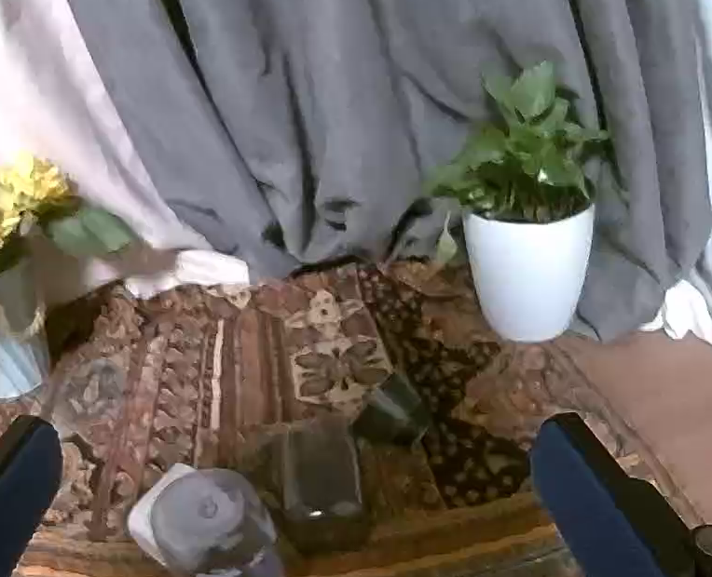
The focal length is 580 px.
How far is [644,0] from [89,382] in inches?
28.26

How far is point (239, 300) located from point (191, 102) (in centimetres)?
26.4

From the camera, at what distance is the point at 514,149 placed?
19.23 inches

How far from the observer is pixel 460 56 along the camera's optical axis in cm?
58.0

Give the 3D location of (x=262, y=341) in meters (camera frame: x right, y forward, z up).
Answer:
(-0.110, 0.671, -0.063)

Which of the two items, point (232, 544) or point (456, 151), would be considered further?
point (456, 151)

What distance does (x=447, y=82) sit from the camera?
62.5cm

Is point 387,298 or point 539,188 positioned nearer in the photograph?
point 539,188

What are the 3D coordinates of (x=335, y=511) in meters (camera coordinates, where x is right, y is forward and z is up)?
(-0.012, 0.383, -0.157)

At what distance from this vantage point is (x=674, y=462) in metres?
0.426

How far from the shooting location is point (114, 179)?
0.643 metres

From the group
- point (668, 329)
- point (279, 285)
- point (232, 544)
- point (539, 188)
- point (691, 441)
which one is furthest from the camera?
point (279, 285)

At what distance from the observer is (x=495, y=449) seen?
48.2 centimetres

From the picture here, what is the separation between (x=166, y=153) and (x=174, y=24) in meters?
0.179

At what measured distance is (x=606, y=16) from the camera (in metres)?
0.428

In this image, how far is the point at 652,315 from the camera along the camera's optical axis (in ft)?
1.824

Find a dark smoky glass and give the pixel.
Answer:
(322, 486)

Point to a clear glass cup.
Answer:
(227, 556)

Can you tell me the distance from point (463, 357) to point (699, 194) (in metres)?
0.298

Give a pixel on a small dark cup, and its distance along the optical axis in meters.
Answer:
(390,407), 0.476 meters
